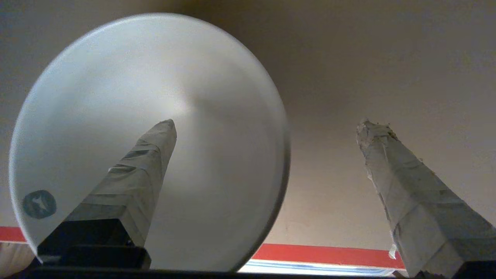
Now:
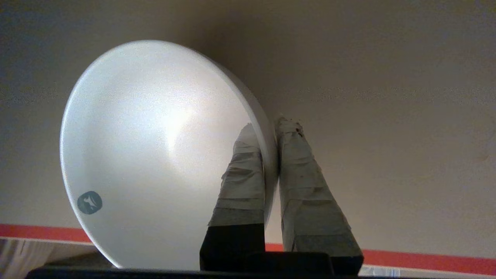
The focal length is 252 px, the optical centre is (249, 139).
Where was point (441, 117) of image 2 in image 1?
[473, 94]
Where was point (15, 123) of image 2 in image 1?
out of view
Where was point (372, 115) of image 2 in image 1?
[388, 92]
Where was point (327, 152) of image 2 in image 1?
[334, 138]
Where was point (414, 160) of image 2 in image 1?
[437, 147]
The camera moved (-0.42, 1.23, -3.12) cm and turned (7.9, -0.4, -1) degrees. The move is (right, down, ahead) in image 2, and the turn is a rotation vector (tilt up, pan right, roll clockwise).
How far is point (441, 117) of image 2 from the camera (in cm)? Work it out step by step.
Same point in image 1: (473, 94)
Lens distortion: small
With the camera's turn undone = (473, 94) rotated by (-7.9, 0.4, 1) degrees = (473, 133)
Shift in x = 473 - 441 = 32 px
Pixels from centre = 473 - 249 = 224 px
Depth = (focal length · move right - pixels from centre · move ahead) / shift = (252 · (-0.42) - 224 · (-3.12)) / 32 = (-105.84 - (-698.88)) / 32 = 593.04 / 32 = 18.5 cm
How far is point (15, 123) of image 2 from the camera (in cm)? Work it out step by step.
Same point in image 1: out of view, so can't triangulate
Depth ≈ 21.6 cm
